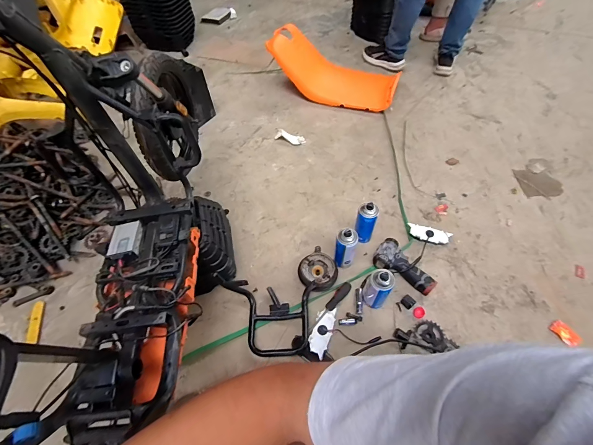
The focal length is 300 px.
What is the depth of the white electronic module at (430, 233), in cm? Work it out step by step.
Edge pixels: (408, 223), (452, 235)
Actual size across the line of sight ≈ 16.2 cm
Size in pixels = √((452 - 408)² + (235 - 223)²) = 46 px
Depth = focal length · actual size / size in pixels = 300 · 16.2 / 46 = 105.7 cm
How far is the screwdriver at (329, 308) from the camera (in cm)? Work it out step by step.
Edge pixels: (351, 285), (313, 329)
Actual size across the line of sight ≈ 17.9 cm
Size in pixels = √((351 - 313)² + (329 - 285)²) = 58 px
Depth = focal length · actual size / size in pixels = 300 · 17.9 / 58 = 92.6 cm
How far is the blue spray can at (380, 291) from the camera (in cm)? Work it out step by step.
Edge pixels: (388, 270), (366, 305)
Actual size across the line of sight ≈ 12.1 cm
Size in pixels = √((388 - 366)² + (305 - 270)²) = 41 px
Depth = focal length · actual size / size in pixels = 300 · 12.1 / 41 = 88.5 cm
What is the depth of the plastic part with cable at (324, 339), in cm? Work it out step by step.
Edge pixels: (337, 307), (319, 359)
Actual size across the line of sight ≈ 16.1 cm
Size in pixels = √((337 - 319)² + (359 - 307)²) = 55 px
Depth = focal length · actual size / size in pixels = 300 · 16.1 / 55 = 87.8 cm
